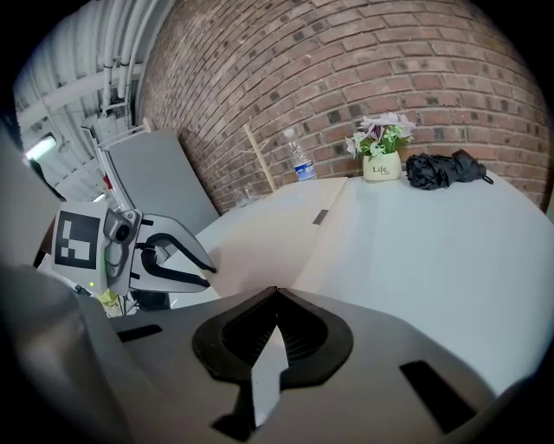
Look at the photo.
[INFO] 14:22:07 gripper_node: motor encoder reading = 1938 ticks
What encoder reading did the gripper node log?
1938 ticks
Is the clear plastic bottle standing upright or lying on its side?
The bottle is standing upright.
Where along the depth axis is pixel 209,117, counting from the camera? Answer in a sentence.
Pixel 209,117 lies at roughly 59.4 cm from the camera.
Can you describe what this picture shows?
A wide-angle view from a gripper shows a white table against a brick wall, with a bottle, a pot of flowers and a crumpled black item on it, and another gripper-like device with a black-and-white marker on the left.
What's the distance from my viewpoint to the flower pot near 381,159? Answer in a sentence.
The flower pot near 381,159 has a depth from the camera of 29.3 cm.
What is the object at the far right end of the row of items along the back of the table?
It is a crumpled black item that looks like fabric or plastic.
